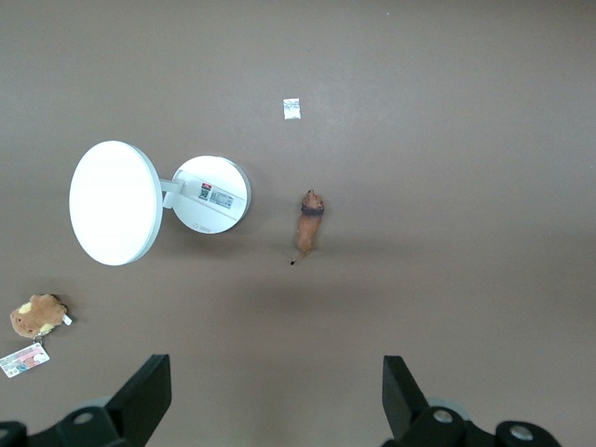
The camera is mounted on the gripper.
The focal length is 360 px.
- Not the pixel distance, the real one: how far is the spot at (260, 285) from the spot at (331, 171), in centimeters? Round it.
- 22 cm
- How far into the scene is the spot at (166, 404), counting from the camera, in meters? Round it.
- 0.15 m
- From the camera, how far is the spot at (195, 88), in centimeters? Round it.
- 55 cm
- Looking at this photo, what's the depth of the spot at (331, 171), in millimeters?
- 561 mm
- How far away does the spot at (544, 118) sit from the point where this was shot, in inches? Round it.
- 21 in
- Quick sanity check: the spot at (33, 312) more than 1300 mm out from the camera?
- No
